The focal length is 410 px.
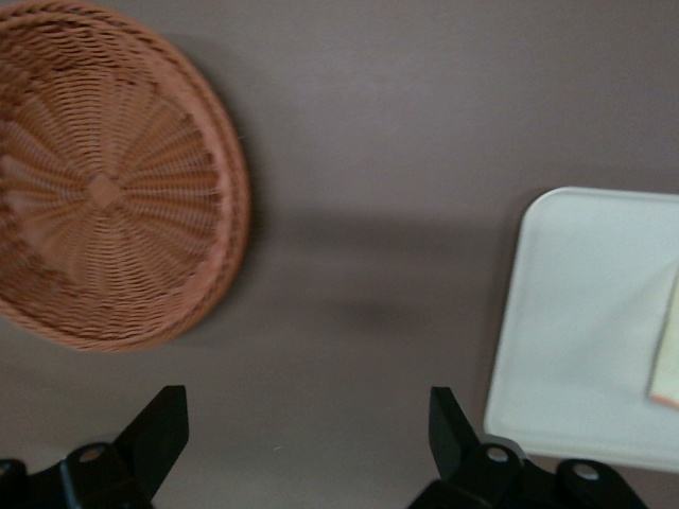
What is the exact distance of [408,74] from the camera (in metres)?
0.345

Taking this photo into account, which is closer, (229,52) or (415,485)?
(229,52)

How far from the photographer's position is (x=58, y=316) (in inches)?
15.43

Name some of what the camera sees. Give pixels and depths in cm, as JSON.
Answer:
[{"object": "basket", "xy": [107, 191], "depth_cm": 38.6}, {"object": "tray", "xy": [584, 319], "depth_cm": 38.4}]

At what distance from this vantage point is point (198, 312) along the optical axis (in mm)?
357

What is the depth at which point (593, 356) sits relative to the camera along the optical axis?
39.2 centimetres

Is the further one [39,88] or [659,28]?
[39,88]

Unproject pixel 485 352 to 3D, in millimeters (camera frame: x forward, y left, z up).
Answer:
(405, -141, -91)

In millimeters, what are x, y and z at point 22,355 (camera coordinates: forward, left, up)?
(462, 361, -108)

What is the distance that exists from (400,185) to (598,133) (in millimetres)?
169

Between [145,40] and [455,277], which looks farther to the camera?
[455,277]

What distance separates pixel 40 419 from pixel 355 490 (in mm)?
379

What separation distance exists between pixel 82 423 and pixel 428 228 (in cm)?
45.4

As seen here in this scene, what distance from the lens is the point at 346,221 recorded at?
15.10 inches

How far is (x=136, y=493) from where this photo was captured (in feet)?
0.283

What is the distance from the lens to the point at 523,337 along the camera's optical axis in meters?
0.395

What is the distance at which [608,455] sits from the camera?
41.7cm

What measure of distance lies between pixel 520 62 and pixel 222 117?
0.802 feet
